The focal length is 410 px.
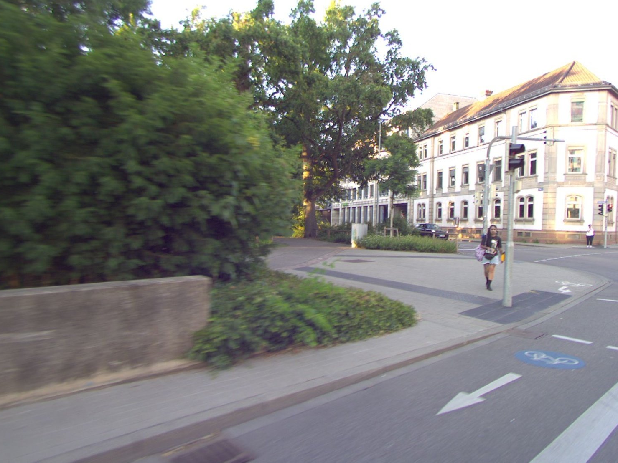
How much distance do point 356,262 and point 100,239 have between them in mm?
10103

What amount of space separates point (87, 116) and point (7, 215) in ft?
3.99

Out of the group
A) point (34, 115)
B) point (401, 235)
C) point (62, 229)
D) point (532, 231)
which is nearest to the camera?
point (34, 115)

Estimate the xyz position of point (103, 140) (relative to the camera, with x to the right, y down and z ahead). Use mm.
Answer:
(-2038, -872, 4217)

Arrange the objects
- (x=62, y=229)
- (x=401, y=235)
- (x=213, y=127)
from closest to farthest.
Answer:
1. (x=62, y=229)
2. (x=213, y=127)
3. (x=401, y=235)

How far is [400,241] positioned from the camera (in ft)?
69.5

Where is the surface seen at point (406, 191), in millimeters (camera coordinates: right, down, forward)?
(5570, -2187, 23343)

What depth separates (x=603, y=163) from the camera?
31599mm

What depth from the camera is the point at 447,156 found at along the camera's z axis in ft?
157

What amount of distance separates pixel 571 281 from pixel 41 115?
12.4 meters

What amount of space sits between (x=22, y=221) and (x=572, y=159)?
4570cm

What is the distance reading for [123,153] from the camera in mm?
4285

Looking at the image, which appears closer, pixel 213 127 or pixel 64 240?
pixel 64 240

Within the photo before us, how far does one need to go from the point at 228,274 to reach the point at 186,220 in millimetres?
1519

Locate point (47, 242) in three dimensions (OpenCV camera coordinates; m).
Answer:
(-2.58, 0.10, 4.19)

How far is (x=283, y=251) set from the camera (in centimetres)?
1780

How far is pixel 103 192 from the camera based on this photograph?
4.32 m

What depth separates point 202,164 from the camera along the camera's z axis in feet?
15.5

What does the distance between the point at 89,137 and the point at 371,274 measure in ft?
26.9

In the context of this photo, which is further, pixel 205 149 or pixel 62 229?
pixel 205 149

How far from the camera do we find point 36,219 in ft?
13.1

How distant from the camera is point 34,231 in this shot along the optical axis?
4294 millimetres

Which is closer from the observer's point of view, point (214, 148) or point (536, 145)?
point (214, 148)
